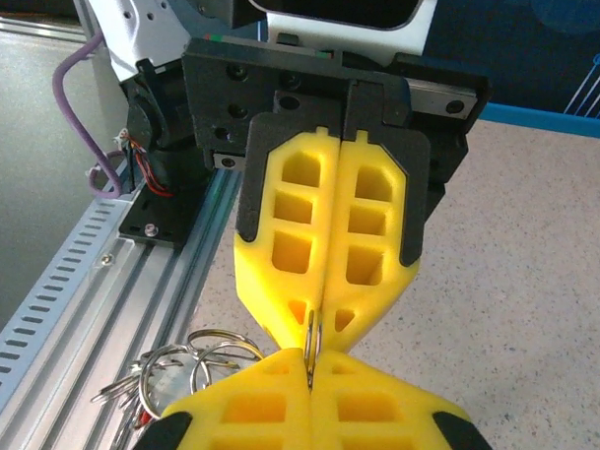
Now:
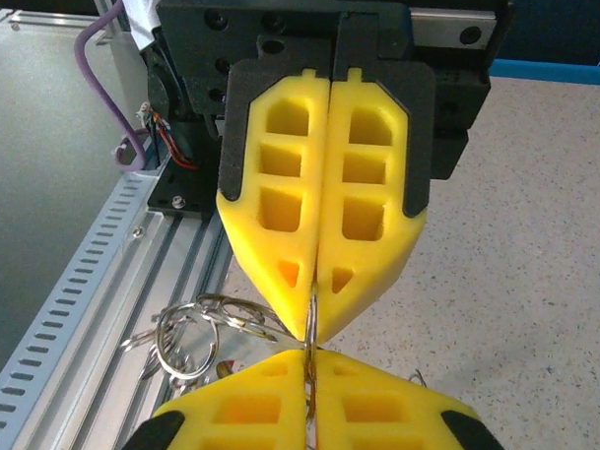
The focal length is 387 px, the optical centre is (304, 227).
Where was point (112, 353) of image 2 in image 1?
[71, 389]
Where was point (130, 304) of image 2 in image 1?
[93, 336]
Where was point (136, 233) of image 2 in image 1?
[105, 261]
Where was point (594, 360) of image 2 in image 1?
[549, 408]
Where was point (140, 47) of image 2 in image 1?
[121, 78]
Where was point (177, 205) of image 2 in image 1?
[150, 233]
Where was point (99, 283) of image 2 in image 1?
[62, 311]
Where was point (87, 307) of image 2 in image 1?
[48, 336]
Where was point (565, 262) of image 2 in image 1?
[526, 307]
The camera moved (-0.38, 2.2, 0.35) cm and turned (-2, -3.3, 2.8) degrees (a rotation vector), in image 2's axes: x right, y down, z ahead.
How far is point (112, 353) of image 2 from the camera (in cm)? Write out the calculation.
Same point in image 1: (71, 389)
Lens distortion: small
Without the rotation = (71, 389) rotated by (2, 3.3, -2.8) degrees = (111, 379)
Parallax in y = 379 - 353 = 26 px
Pixels from centre = 379 - 227 = 152 px
Depth = (focal length · move down - pixels from centre · move ahead) / parallax = (387 · 2.2 - 152 · 0.35) / 26 = (851.4 - 53.2) / 26 = 798.2 / 26 = 30.7 cm
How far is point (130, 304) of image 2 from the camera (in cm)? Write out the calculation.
Same point in image 1: (93, 336)
Lens distortion: small
Without the rotation = (93, 336) rotated by (2, 3.3, -2.8) degrees = (128, 328)
Parallax in y = 328 - 304 = 24 px
Pixels from centre = 328 - 227 = 101 px
Depth = (focal length · move down - pixels from centre · move ahead) / parallax = (387 · 2.2 - 101 · 0.35) / 24 = (851.4 - 35.35) / 24 = 816.05 / 24 = 34.0 cm
